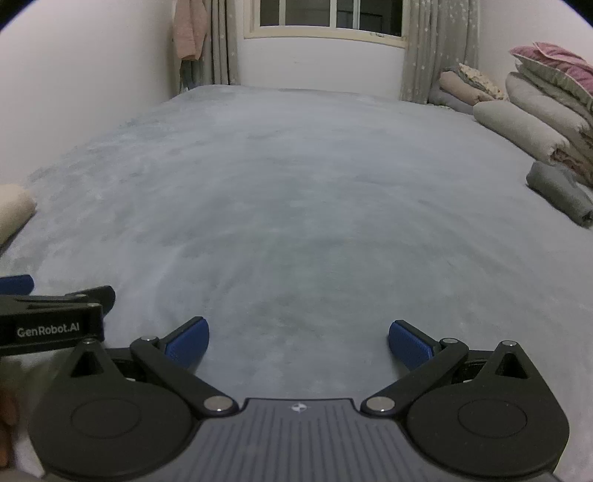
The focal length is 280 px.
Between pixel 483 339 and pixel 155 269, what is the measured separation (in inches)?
8.84

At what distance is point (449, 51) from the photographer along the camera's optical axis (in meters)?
1.67

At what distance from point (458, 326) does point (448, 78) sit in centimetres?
237.3

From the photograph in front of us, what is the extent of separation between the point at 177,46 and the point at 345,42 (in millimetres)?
1403

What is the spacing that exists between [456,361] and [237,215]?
203 millimetres

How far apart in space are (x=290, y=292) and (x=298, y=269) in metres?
0.02

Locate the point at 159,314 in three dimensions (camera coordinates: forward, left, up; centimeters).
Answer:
(14.9, 8.3, -3.4)

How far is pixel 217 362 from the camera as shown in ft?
0.43

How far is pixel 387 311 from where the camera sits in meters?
0.16

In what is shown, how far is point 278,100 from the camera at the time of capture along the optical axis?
0.82 metres

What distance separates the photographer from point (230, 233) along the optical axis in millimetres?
212

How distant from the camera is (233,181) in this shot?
28.5 centimetres

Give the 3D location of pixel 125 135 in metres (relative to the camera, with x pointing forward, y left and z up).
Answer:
(0.504, 0.401, 0.285)

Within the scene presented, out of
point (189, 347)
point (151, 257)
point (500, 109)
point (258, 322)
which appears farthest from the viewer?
point (500, 109)

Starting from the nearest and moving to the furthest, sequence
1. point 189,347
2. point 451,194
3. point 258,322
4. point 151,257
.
1. point 189,347
2. point 258,322
3. point 151,257
4. point 451,194

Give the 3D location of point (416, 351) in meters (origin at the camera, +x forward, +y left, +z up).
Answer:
(0.098, -0.047, -0.037)

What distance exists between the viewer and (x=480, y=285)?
174 millimetres

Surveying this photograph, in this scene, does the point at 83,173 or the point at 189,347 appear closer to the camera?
the point at 189,347

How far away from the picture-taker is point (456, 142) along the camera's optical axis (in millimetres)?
526

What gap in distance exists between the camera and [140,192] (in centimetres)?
27.0

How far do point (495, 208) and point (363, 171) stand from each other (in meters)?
0.18

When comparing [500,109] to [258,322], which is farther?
[500,109]

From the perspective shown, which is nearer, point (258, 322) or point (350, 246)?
point (258, 322)
